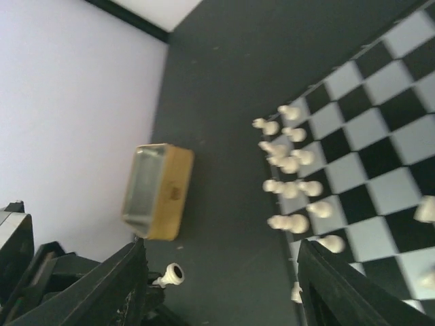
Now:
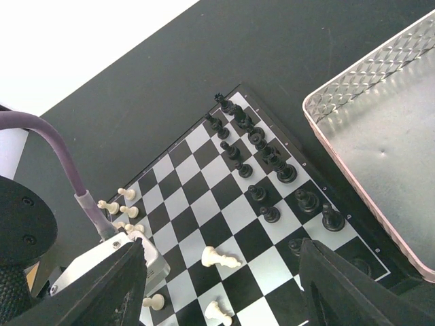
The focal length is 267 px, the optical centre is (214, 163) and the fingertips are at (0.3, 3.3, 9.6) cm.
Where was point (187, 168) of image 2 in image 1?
[386, 81]
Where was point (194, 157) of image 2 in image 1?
[397, 65]
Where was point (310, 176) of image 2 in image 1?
out of view
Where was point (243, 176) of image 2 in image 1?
out of view
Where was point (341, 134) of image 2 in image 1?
out of view
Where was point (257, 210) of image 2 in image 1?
out of view
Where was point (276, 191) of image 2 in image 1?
out of view
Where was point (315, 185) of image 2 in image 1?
out of view
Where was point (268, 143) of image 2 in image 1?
out of view
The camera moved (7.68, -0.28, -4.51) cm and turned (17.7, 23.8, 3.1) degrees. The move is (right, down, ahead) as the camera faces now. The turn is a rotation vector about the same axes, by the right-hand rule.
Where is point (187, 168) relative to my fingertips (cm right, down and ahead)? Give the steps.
Match in image 1: (386, 81)
Lens distortion: small
With the camera's turn undone = (386, 81) rotated by (-17.7, -23.8, -3.1) degrees = (250, 168)
Shift in x = 250 - 187 = 63 px
Pixels from centre = 250 - 214 = 36 px
Depth = (focal length * move right - pixels from centre * move ahead) / shift = (267 * 7.68 - 36 * (-4.51)) / 63 = (2050.56 - (-162.36)) / 63 = 2212.92 / 63 = 35.1 cm
Right of the camera = (x - centre x) * depth / focal length = (187 - 214) * 35.1 / 267 = -3.5 cm
Down from the camera = (y - centre y) * depth / focal length = (168 - 163) * 35.1 / 267 = 0.7 cm
Offset = (right, down, depth) - fingertips = (-3.5, 0.7, 35.1) - (0.3, 3.3, 9.6) = (-3.8, -2.6, 25.5) cm
Is that point where the fingertips would close? no
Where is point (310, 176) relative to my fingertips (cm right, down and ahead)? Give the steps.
Match in image 1: out of view, so can't triangulate
Depth by eye ≈ 25.0 cm
Right of the camera = (x - centre x) * depth / focal length = (310 - 214) * 25.0 / 267 = 9.0 cm
Down from the camera = (y - centre y) * depth / focal length = (176 - 163) * 25.0 / 267 = 1.2 cm
Offset = (right, down, depth) - fingertips = (9.0, 1.2, 25.0) - (0.3, 3.3, 9.6) = (8.7, -2.1, 15.4) cm
Is that point where the fingertips would close? no
